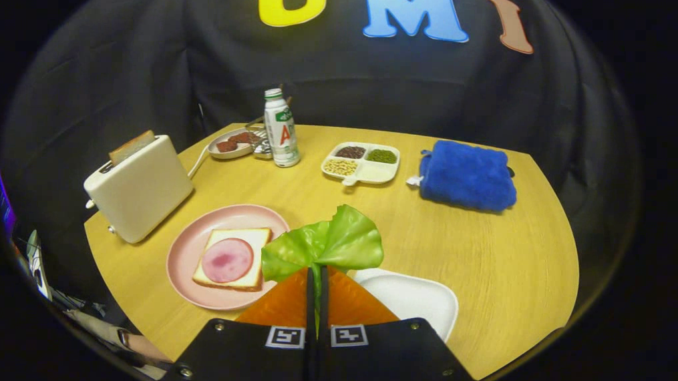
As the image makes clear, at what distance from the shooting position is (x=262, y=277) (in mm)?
247

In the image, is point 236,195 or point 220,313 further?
point 236,195

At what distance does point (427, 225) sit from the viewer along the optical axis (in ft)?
1.083

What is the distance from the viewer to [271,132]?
45.2 cm

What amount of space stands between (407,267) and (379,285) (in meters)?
0.057

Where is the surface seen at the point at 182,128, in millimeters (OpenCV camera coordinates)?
(-800, -363, 869)

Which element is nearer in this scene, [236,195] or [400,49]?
[236,195]

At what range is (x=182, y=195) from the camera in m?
0.405

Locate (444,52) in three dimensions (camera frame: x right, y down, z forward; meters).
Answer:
(0.339, -0.478, 0.482)

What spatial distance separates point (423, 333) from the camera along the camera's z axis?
0.061 meters

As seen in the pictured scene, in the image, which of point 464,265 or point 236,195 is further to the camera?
point 236,195

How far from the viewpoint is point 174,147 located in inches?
34.07

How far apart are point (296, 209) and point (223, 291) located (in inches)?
8.26

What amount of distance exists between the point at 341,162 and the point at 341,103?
36.2 cm

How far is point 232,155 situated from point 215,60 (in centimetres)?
63.7

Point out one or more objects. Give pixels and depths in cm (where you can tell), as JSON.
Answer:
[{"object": "leafy greens", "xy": [324, 246]}, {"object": "round wooden counter", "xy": [475, 267], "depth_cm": 25.5}, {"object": "white tray", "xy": [415, 297], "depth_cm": 22.0}, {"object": "cream toaster", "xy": [137, 191], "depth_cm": 28.7}, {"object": "folded blue towel", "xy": [467, 175], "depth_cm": 34.7}, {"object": "pink plate", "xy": [188, 251], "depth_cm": 28.1}]

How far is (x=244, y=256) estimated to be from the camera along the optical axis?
0.266 meters

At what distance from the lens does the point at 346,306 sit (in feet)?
0.306
